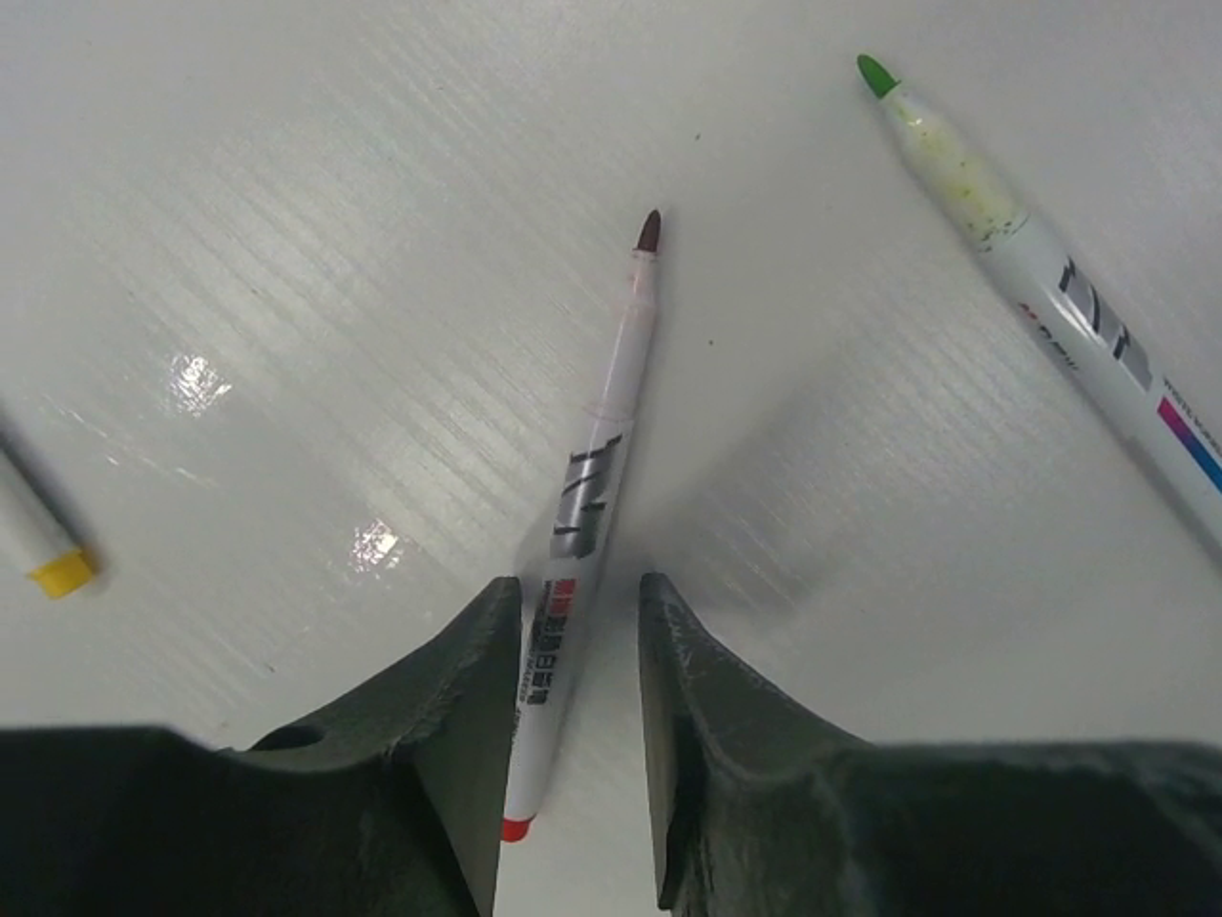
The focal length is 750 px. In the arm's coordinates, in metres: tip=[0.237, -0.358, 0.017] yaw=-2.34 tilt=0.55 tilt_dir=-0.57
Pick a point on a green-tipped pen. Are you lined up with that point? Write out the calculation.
Green-tipped pen: pixel (881, 81)
Going straight down, the gripper lands at: (579, 589)
Error right in the picture ~ 0.047 m
Error up in the picture ~ 0.090 m
Picture right, in the arm's axes = (cos(yaw), sin(yaw)) = (cos(-2.34), sin(-2.34)) = (-0.696, -0.718)
Picture up, in the arm's axes = (-sin(yaw), cos(yaw)) = (0.718, -0.696)
Move = error right * picture right + error up * picture up = 0.047 * (-0.696, -0.718) + 0.090 * (0.718, -0.696) = (0.032, -0.096) m
Target = tip + move = (0.237, -0.358) + (0.032, -0.096) = (0.269, -0.454) m
Length of the move = sqrt(0.032**2 + (-0.096)**2) = 0.101 m
Lined up (within 0.02 m)? 0.101 >= 0.02, so no
